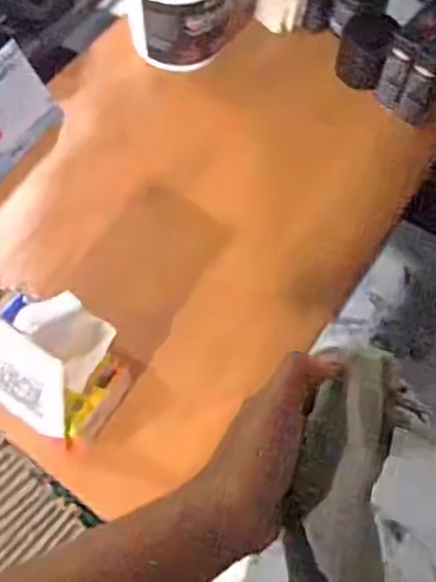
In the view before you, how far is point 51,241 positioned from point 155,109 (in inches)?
11.67

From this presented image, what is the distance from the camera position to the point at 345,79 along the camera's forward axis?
1.153 metres

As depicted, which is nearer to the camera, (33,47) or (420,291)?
(33,47)

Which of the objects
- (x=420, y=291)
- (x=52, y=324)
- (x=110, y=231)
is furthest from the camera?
(x=420, y=291)

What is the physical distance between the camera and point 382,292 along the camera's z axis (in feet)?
6.182

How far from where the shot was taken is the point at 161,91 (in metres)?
1.156

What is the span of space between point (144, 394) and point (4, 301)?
22.6cm

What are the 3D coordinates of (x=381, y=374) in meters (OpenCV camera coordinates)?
(0.103, 0.050, 0.433)

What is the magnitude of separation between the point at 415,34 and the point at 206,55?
1.215 ft

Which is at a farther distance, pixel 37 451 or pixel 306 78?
pixel 306 78

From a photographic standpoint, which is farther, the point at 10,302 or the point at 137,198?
the point at 137,198

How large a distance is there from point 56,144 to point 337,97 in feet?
1.574

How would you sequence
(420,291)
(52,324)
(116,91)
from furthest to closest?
(420,291), (116,91), (52,324)

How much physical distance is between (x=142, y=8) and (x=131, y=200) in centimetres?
31.3

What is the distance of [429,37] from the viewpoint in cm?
99.7

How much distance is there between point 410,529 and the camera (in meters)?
1.761

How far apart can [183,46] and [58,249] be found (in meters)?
0.403

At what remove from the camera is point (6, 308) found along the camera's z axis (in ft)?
2.976

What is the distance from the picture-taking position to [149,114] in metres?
1.122

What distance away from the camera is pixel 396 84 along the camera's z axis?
1.057m

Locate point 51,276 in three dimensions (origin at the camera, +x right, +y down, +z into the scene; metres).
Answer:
(-0.242, -0.025, 0.994)

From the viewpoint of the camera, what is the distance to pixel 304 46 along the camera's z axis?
3.919 ft

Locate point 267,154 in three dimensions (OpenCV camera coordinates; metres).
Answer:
(0.081, -0.224, 1.079)
